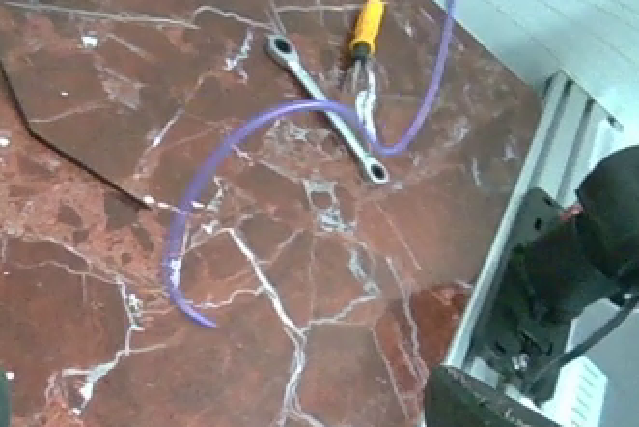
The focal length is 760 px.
Query: Which way is the small wrench seen at column 348, row 136 from the fingertips, left or right, and how far? Measure in cm.
Result: Right 10.1 centimetres.
